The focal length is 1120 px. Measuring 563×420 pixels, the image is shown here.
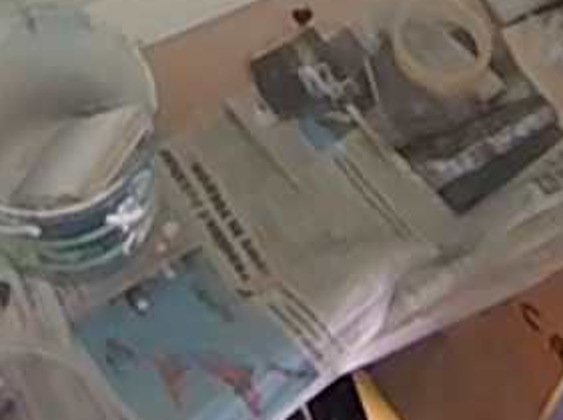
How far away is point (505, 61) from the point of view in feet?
3.73

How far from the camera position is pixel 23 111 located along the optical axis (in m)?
0.94

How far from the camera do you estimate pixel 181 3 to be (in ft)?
3.79

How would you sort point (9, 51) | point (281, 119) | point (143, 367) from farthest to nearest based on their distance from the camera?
point (281, 119)
point (143, 367)
point (9, 51)

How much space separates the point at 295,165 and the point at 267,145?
0.107 ft

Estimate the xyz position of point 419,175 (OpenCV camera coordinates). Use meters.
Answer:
(0.133, -0.034, 1.088)

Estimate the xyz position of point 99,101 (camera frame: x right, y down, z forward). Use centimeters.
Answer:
(-15.4, -9.2, 93.6)

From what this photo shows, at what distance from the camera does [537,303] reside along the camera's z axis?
5.973ft

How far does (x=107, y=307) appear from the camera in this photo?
3.348 feet

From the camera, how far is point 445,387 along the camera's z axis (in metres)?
1.89

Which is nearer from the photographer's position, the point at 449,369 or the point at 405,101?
the point at 405,101

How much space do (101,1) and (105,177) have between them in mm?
344

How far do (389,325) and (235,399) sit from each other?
0.561 ft

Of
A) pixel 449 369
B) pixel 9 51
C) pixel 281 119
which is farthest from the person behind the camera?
pixel 449 369

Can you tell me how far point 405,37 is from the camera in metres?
1.10

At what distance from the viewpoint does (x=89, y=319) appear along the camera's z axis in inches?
39.99

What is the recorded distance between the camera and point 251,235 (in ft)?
3.52

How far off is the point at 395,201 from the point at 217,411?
0.833 ft

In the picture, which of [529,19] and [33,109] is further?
[529,19]

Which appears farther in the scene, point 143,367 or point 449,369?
point 449,369

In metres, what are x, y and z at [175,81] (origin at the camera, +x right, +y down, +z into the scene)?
(-0.103, -0.126, 1.080)

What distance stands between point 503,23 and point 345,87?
17.9 cm

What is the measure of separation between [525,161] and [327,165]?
0.629 feet
